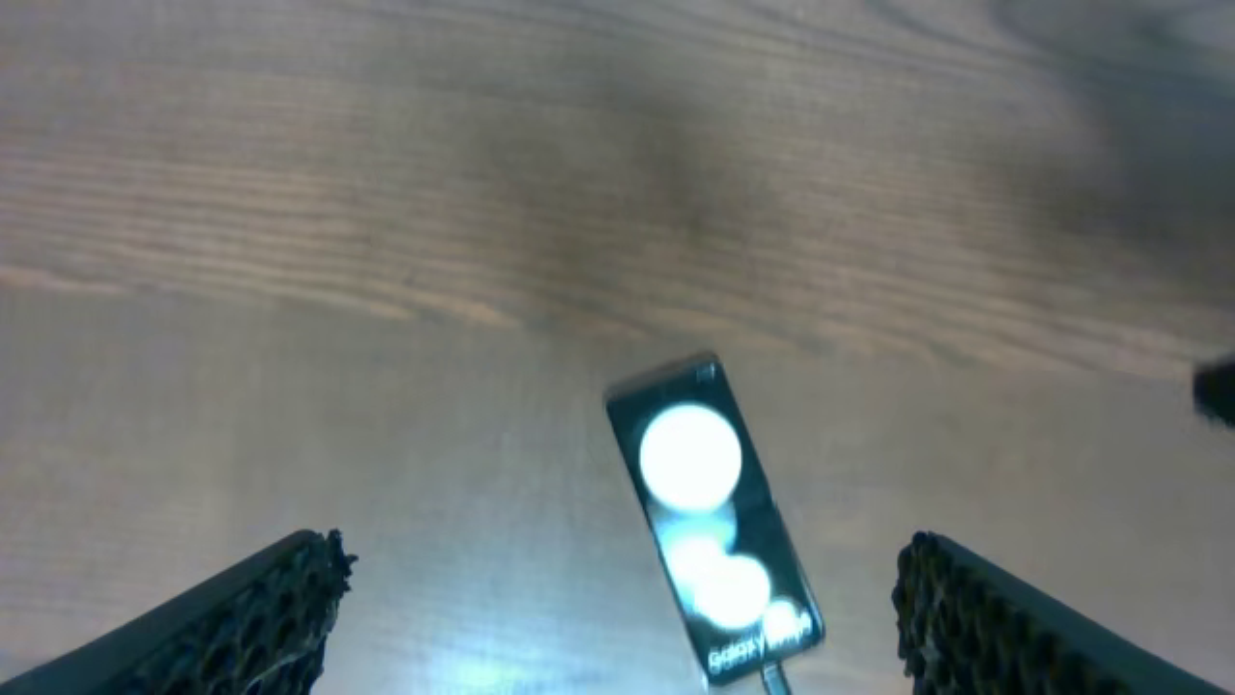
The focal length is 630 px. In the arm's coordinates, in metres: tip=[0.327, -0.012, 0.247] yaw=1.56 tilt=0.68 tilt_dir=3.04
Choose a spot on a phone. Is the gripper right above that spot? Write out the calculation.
Phone: pixel (747, 609)
Going straight down, the gripper lands at: (584, 511)
Gap right in the image ≈ 0.088 m
Gap up in the image ≈ -0.049 m
Image right, in the arm's axes = (cos(yaw), sin(yaw)) = (cos(1.56), sin(1.56)) = (0.011, 1.000)
Image up, in the arm's axes = (-sin(yaw), cos(yaw)) = (-1.000, 0.011)
Move = gap right × image right + gap up × image up = 0.088 × (0.011, 1.000) + (-0.049) × (-1.000, 0.011) = (0.050, 0.087) m
Target = tip + move = (0.327, -0.012) + (0.050, 0.087) = (0.377, 0.075) m
Length of the move = √(0.050² + 0.087²) = 0.100 m
Lined up (within 0.02 m)? 0.100 ≥ 0.02, so no
